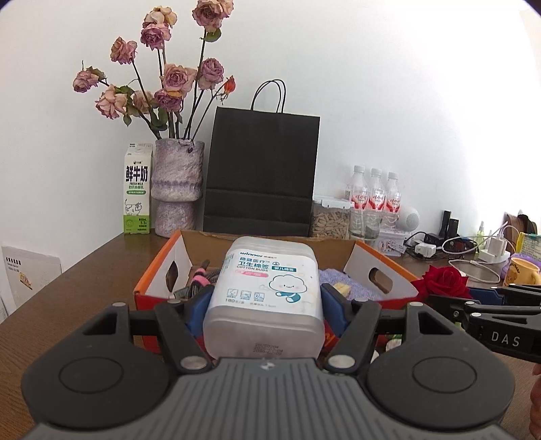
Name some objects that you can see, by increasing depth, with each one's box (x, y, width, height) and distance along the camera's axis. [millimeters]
- red rose: [411, 265, 61, 36], 174 mm
- dried pink rose: [141, 23, 30, 27], 347 mm
- dried pink rose: [110, 37, 27, 27], 388 mm
- dried pink rose: [73, 70, 26, 23], 391 mm
- dried pink rose: [95, 85, 32, 34], 397 mm
- dried pink rose: [161, 64, 36, 34], 419 mm
- dried pink rose: [198, 58, 26, 32], 443 mm
- dried pink rose: [154, 88, 29, 24], 448 mm
- dried pink rose: [132, 90, 22, 24], 510 mm
- gray stone vase: [151, 138, 53, 99], 546 mm
- milk carton: [123, 144, 30, 90], 552 mm
- black paper bag: [203, 80, 117, 156], 574 mm
- clear plastic jar: [310, 197, 43, 42], 616 mm
- white power adapter: [415, 242, 22, 16], 622 mm
- clear plastic bottle: [363, 168, 23, 71], 647 mm
- clear plastic bottle: [382, 172, 20, 55], 689 mm

